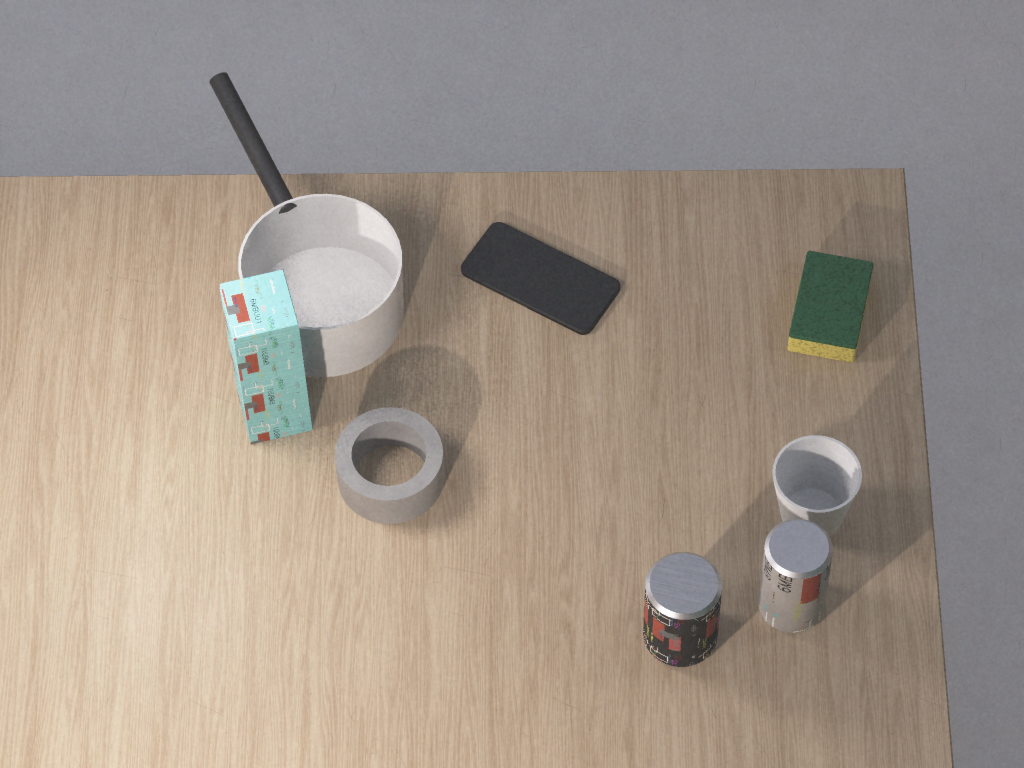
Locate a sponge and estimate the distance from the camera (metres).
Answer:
(830, 306), 3.298 metres

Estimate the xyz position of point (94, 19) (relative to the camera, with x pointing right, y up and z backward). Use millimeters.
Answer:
(-580, 506, -4383)

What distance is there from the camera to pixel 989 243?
13.661ft

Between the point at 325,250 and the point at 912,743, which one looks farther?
the point at 325,250

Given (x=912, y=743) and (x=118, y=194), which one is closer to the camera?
(x=912, y=743)

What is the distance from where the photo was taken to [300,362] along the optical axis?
3.152 metres

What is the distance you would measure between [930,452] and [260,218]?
1.092 metres

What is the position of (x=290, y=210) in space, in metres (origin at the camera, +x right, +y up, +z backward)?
(-0.233, 0.182, -3.313)

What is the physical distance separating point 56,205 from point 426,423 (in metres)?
0.513

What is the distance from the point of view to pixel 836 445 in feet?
10.355

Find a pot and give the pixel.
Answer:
(322, 260)

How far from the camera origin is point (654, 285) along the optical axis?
3354 millimetres

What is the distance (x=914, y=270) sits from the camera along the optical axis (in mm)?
4143

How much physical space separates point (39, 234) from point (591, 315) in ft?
1.983

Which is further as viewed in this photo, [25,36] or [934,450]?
[25,36]

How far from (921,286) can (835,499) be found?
97.6cm

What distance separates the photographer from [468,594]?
10.372 feet

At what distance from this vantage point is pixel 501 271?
3.357m

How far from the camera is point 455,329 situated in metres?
3.328
